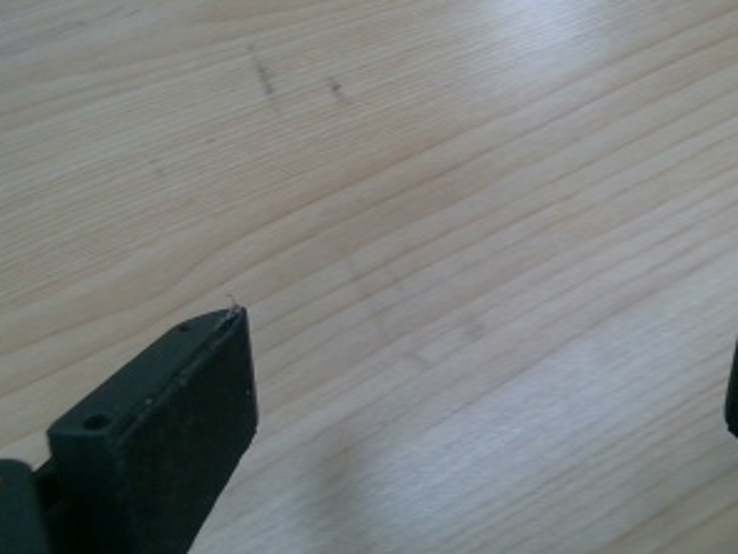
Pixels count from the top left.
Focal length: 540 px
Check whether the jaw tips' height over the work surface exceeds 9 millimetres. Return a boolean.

True.

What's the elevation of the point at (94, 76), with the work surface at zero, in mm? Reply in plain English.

It's 0 millimetres up.

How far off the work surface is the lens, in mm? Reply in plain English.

The camera is at 126 millimetres.

